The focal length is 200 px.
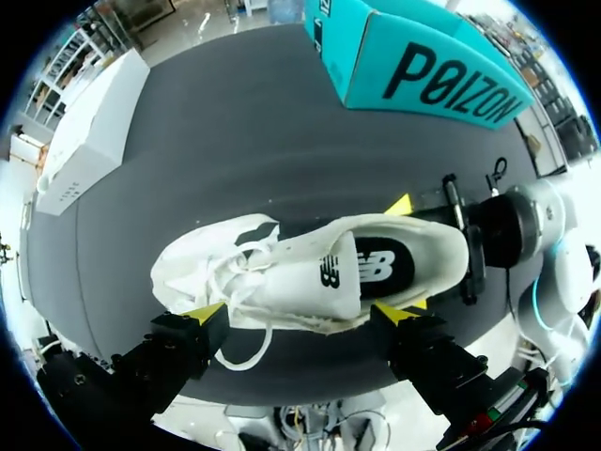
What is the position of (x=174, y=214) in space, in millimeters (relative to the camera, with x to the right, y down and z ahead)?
(-164, -20, 218)

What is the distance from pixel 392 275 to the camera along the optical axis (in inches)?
6.77

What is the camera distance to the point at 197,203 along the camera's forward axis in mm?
219

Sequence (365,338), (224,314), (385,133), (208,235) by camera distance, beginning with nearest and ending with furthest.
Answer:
(224,314), (208,235), (365,338), (385,133)

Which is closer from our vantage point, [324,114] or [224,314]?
[224,314]

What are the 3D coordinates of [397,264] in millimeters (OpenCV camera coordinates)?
(93, 33, 173)

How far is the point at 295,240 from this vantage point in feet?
0.423

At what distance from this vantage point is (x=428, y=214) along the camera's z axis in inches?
7.11

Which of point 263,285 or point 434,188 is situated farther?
point 434,188

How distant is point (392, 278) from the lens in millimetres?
171

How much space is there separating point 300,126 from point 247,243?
6.98 inches

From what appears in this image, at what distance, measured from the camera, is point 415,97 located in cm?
19.9

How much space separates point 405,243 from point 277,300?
13.0cm

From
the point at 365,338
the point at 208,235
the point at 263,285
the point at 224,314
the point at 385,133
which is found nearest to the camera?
the point at 224,314

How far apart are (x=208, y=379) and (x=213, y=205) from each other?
0.241m

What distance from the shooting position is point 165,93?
239 millimetres

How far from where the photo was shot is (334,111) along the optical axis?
0.763 ft

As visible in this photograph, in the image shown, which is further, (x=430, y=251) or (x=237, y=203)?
(x=237, y=203)

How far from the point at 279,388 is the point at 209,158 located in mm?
313

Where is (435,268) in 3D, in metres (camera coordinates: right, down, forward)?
(0.105, 0.030, 0.129)

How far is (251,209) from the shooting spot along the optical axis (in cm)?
21.8

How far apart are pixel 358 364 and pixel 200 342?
0.697 feet

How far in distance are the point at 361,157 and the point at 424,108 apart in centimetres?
15.6
